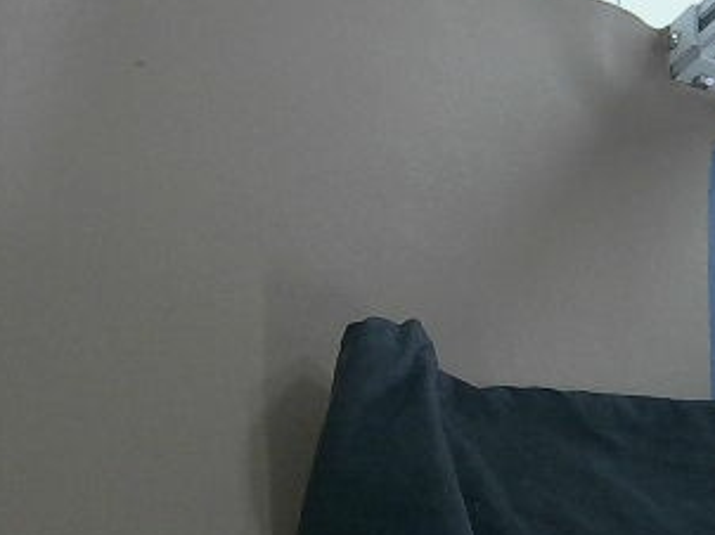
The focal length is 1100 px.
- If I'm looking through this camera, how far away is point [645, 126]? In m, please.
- Maybe 0.528 meters.
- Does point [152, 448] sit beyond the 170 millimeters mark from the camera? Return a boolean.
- true
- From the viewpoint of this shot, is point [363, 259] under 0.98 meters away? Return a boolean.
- true
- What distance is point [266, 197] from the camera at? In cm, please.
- Close to 43.9 centimeters.
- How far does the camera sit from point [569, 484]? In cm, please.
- It's about 43.6 centimeters away.
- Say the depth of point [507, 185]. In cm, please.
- 48.5 centimeters or so.
